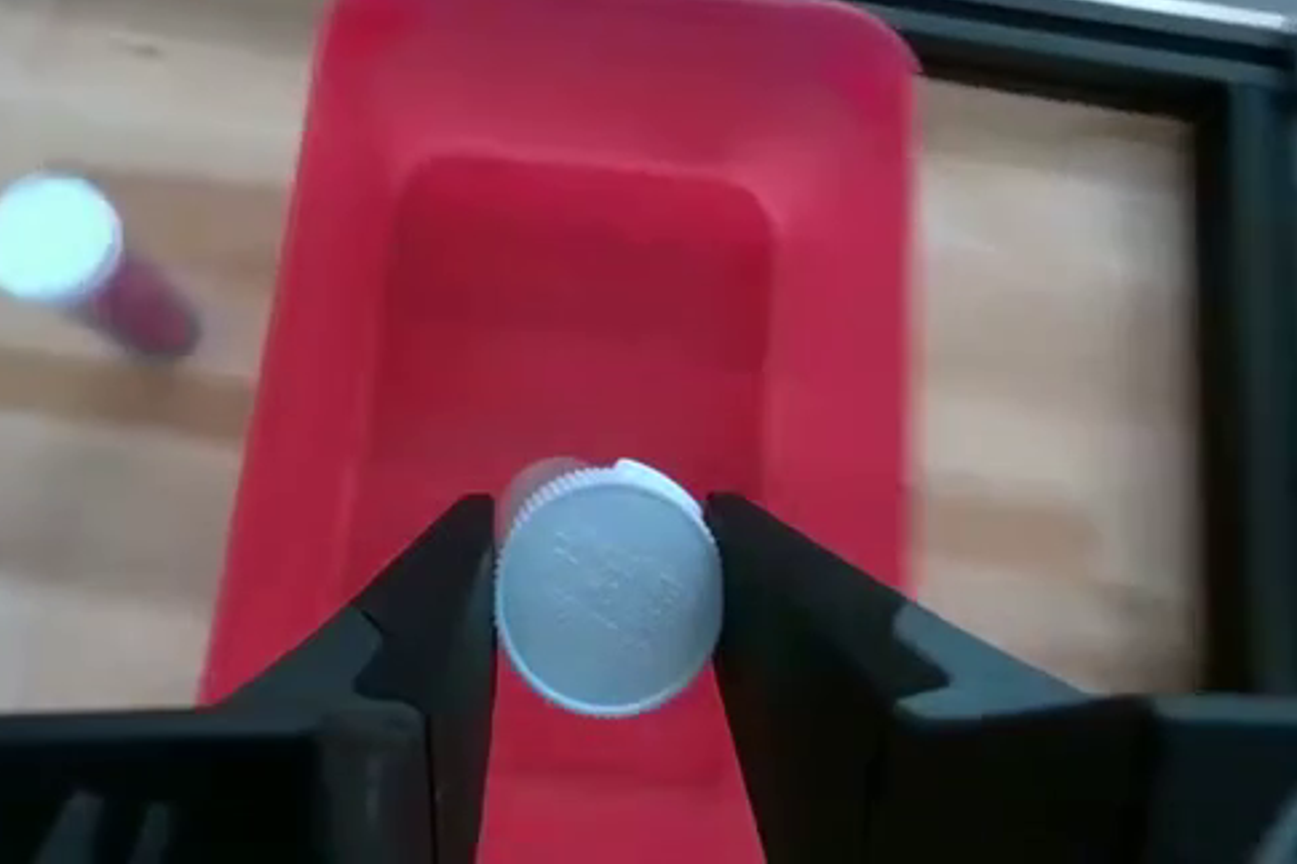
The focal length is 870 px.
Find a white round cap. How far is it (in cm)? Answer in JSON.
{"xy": [611, 587], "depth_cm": 9.0}
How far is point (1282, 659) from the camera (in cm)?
21.0
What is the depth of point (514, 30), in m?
0.199
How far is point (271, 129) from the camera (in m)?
0.248
